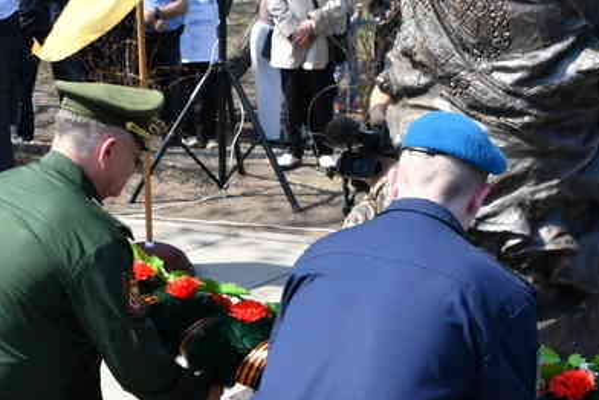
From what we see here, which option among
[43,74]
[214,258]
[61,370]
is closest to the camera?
[61,370]

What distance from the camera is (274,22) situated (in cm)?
800

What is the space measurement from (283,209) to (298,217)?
0.78ft

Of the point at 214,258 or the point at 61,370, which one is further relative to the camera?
the point at 214,258

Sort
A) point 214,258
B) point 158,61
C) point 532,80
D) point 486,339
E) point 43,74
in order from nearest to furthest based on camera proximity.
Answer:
point 486,339 → point 532,80 → point 214,258 → point 158,61 → point 43,74

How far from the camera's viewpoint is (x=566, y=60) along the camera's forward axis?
3727 millimetres

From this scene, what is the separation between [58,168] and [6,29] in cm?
575

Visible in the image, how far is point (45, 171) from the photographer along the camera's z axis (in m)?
2.74

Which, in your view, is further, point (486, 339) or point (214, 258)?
point (214, 258)

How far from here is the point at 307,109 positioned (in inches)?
319

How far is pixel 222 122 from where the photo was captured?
282 inches

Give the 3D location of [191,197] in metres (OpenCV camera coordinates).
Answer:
(-0.79, -0.02, 7.32)

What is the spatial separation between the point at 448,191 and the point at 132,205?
196 inches

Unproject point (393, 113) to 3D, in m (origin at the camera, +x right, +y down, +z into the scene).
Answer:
(0.36, -0.34, 4.11)

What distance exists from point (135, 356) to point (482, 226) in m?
1.69

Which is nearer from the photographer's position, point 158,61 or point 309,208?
point 309,208

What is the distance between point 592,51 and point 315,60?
13.8 ft

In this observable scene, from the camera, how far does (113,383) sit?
430 cm

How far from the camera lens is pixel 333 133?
3713 mm

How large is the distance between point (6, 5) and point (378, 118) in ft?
15.8

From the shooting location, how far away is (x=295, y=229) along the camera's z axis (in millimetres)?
6509

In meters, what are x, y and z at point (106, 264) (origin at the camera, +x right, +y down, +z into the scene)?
(-0.51, 0.17, 2.63)

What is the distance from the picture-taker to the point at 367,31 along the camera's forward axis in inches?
385
